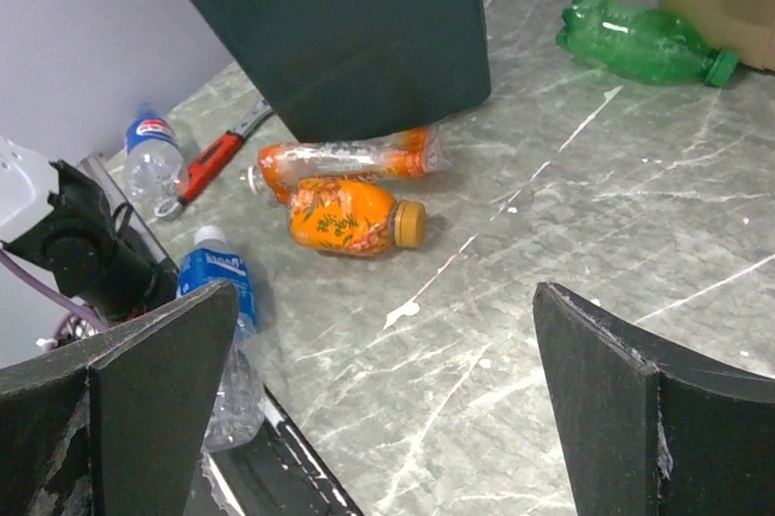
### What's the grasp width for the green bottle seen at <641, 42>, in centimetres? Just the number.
7

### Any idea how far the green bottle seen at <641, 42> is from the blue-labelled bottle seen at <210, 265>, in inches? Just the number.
17

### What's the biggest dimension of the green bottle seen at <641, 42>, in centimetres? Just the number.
16

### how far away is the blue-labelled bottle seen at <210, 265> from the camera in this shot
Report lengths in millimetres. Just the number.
448

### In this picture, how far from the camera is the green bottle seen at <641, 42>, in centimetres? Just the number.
47

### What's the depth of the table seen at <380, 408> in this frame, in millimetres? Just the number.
389

